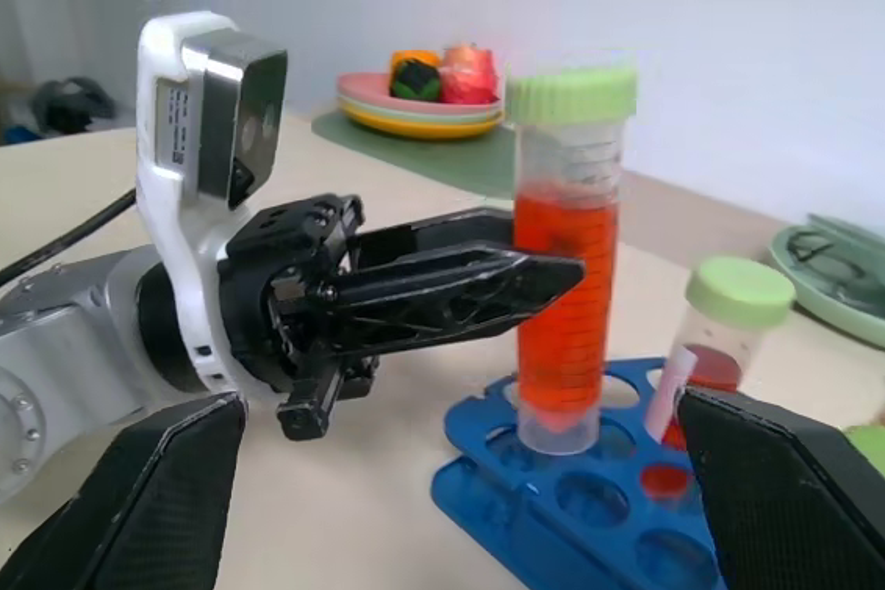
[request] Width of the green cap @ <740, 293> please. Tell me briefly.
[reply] 0.033 m or so.
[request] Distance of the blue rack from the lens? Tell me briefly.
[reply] 0.202 m, roughly.
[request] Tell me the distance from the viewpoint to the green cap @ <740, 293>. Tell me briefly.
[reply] I'd say 0.204 m.
